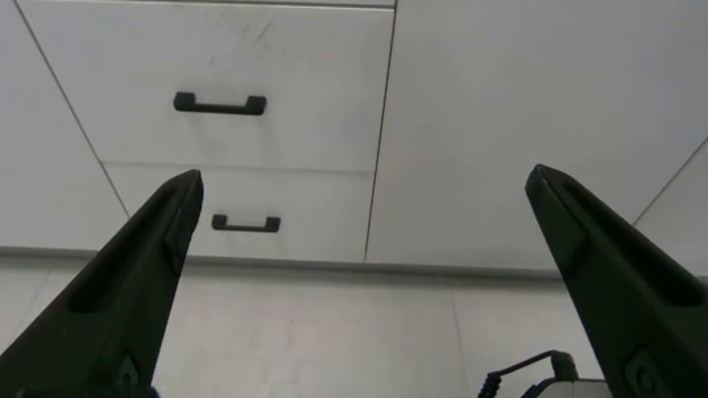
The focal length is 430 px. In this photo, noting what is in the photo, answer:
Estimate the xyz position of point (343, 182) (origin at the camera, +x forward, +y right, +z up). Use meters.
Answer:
(0.586, -0.015, 0.022)

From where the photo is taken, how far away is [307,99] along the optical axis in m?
0.49

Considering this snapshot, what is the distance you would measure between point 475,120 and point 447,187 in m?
0.11

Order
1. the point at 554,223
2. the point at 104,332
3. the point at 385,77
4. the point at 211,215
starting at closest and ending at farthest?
the point at 104,332, the point at 554,223, the point at 385,77, the point at 211,215

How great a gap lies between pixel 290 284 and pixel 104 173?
0.37m

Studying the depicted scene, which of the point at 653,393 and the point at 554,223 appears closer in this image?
the point at 653,393

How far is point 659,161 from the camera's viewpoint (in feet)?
1.83

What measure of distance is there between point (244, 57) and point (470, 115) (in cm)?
26.0

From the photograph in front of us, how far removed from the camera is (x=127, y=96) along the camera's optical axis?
50.1 cm

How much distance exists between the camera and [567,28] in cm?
43.2

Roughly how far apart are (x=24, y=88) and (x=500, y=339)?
2.609 ft

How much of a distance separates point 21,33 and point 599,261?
57.5 centimetres

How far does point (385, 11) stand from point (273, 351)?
1.817ft

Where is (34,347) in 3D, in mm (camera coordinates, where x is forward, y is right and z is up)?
(69, -53, -25)

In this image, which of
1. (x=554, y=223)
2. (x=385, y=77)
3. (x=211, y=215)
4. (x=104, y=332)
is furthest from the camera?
(x=211, y=215)

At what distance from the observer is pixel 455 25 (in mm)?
429

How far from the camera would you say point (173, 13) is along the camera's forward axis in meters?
0.43

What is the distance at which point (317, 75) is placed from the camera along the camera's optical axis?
470mm

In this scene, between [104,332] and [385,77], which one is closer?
[104,332]

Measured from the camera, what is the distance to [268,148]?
1.794 feet

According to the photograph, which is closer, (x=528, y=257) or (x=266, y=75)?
(x=266, y=75)

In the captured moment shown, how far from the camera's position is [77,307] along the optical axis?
79 millimetres

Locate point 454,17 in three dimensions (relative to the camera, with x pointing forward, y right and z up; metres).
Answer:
(0.422, 0.096, 0.174)
